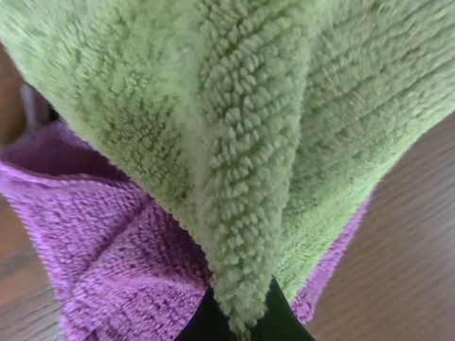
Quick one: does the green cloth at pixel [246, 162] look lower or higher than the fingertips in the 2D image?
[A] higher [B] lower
A

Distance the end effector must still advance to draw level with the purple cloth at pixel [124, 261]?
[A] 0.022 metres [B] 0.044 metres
A

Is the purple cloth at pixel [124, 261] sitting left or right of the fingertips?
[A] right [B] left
B

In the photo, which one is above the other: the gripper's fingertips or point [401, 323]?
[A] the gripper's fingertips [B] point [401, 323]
A

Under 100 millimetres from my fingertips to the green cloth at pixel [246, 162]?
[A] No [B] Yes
B

